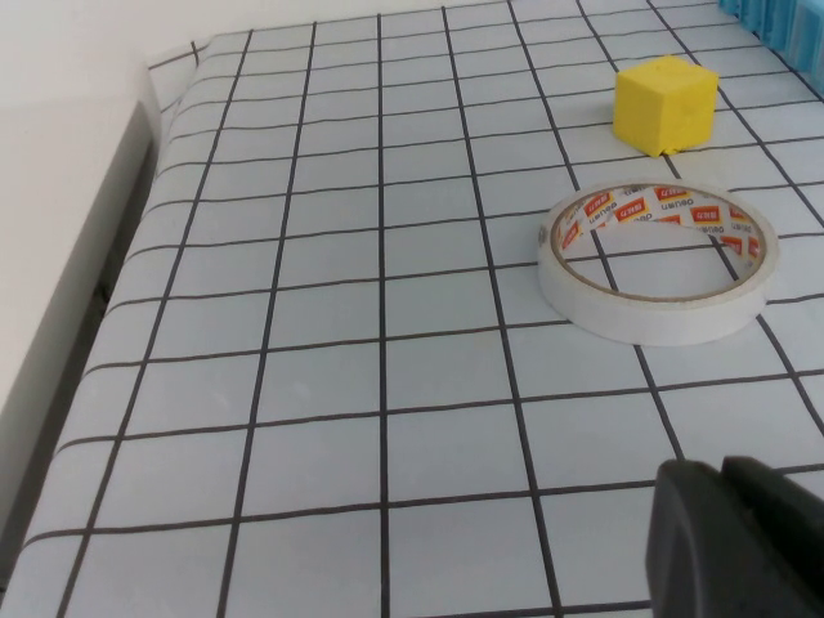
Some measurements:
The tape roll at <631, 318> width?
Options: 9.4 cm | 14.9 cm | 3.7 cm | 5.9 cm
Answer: 9.4 cm
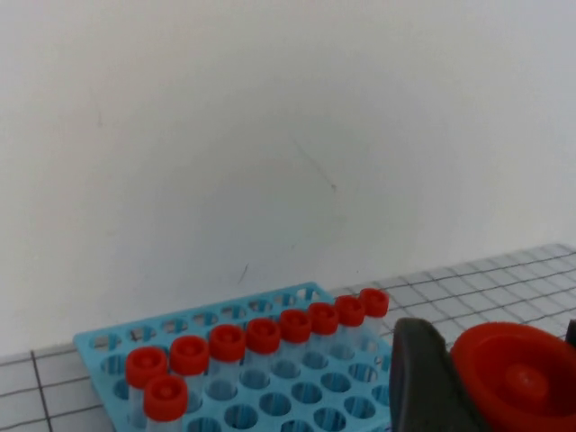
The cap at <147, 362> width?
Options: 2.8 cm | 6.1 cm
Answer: 2.8 cm
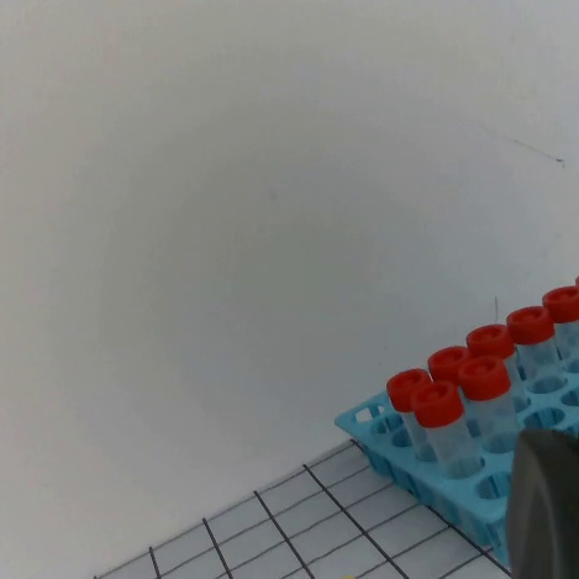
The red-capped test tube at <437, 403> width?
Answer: 2.6 cm
